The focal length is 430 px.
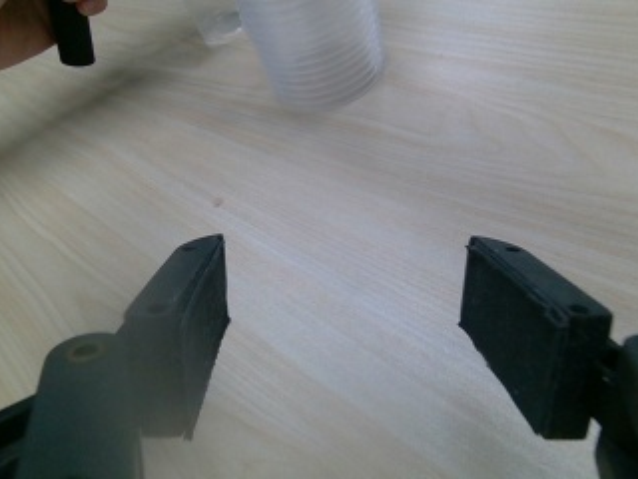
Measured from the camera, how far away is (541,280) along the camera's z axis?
0.08 metres

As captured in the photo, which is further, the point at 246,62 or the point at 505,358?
the point at 246,62

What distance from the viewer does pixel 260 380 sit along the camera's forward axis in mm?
160

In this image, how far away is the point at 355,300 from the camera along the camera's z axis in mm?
169

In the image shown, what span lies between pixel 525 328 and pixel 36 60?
1.644 ft

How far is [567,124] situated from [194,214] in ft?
0.59

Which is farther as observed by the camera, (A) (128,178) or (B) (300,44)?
(A) (128,178)

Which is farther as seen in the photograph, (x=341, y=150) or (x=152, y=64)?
(x=152, y=64)

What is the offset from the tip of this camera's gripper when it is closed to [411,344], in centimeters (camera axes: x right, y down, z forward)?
(2.7, 3.0, 4.1)

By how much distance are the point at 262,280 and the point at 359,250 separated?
0.04 m

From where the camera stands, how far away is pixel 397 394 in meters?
0.14

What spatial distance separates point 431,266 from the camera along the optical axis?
0.17 m

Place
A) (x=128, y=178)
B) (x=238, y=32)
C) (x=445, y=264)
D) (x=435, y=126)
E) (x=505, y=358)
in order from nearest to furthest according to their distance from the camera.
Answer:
(x=505, y=358) → (x=445, y=264) → (x=435, y=126) → (x=128, y=178) → (x=238, y=32)

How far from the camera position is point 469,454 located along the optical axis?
0.13 meters

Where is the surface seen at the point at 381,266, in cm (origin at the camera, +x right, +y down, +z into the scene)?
(2.5, 1.1, 17.5)

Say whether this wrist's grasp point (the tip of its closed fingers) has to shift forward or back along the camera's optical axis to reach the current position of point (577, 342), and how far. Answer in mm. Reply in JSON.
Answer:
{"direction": "back", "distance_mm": 43}

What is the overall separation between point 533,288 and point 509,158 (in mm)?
126

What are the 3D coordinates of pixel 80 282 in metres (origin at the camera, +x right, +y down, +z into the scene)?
(-0.122, 0.022, 0.218)

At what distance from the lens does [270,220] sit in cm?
20.6

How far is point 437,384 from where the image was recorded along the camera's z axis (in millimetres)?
143

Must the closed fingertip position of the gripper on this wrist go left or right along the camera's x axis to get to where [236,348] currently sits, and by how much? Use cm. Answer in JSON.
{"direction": "left", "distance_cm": 3.8}

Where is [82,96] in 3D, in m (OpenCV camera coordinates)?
(-0.190, -0.115, 0.341)

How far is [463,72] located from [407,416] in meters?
0.17

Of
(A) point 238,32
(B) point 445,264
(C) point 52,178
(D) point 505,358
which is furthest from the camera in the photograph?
(A) point 238,32

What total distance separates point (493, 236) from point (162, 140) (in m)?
0.20

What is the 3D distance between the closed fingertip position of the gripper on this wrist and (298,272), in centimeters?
7.3

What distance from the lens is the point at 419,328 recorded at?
15.6 centimetres
